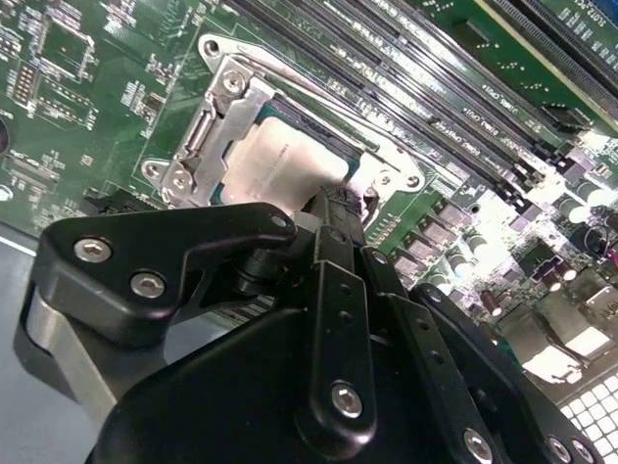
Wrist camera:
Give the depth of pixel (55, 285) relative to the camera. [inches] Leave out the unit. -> 2.6
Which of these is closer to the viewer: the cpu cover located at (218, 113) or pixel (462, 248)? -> cpu cover located at (218, 113)
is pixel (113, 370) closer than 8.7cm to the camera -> yes
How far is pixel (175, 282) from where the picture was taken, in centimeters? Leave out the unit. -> 7.3
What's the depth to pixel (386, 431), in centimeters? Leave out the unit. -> 6.9
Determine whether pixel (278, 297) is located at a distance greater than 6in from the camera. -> no
